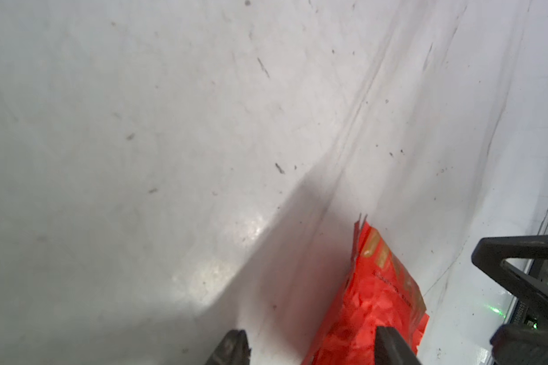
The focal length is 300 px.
- the bag at (378,298) in-plane fingertip correction (meters; positive means right and up): (0.027, 0.002)
- the bag at (378,298) observed depth (meters): 0.106
